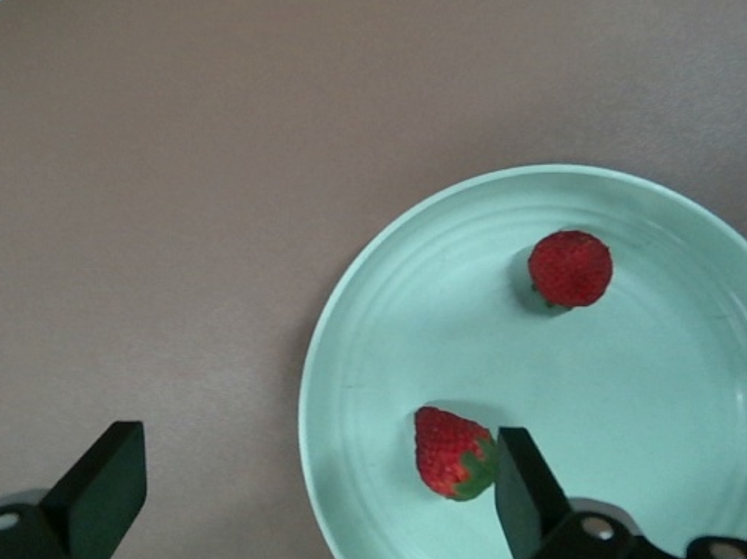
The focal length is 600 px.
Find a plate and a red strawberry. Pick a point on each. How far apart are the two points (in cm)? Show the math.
Plate: at (673, 401), depth ~ 24.2 cm
Red strawberry: at (455, 447), depth ~ 22.3 cm
Offset across the image ~ 9.3 cm
Depth offset = 24.2 - 22.3 = 1.9 cm
Total distance = sqrt(offset across the image**2 + depth offset**2) = sqrt(9.3**2 + 1.9**2) = 9.5 cm
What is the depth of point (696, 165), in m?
0.255
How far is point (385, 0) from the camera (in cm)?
27.3
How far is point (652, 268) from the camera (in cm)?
24.3
